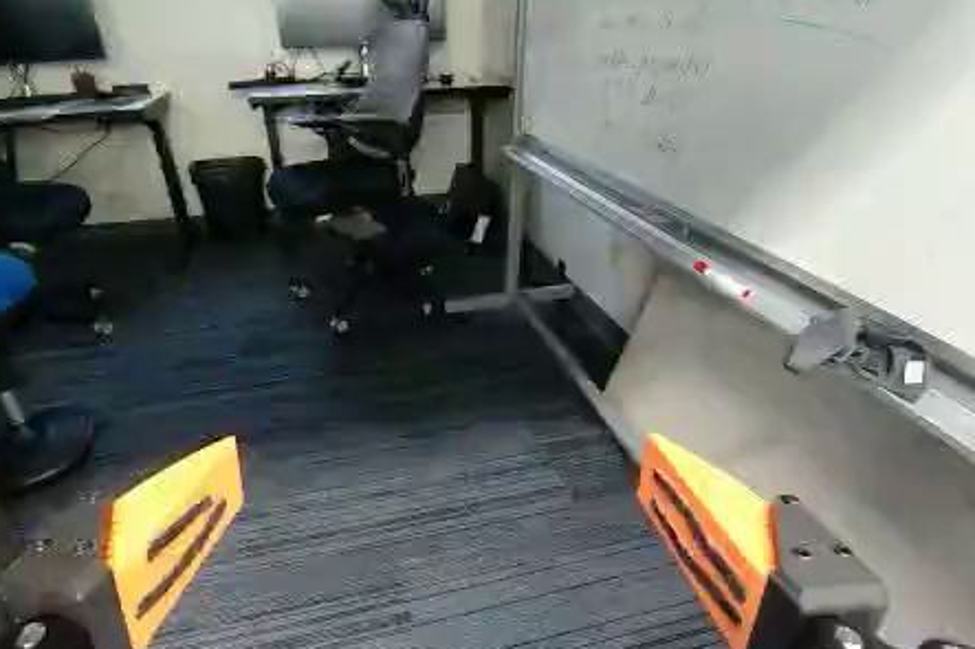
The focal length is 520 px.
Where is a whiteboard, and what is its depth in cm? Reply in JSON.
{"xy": [852, 25], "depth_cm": 64.6}
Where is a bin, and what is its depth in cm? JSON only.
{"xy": [229, 196], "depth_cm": 274.6}
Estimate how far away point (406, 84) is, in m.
1.825
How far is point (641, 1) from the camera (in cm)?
102.9
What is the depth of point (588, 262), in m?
2.014
